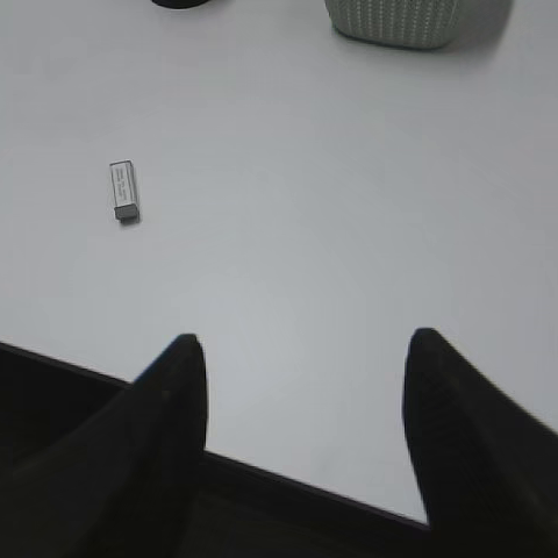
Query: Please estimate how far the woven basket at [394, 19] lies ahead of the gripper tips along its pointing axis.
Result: Roughly 43.5 cm ahead of the tips.
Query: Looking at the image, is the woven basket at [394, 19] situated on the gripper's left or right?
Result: Should be right.
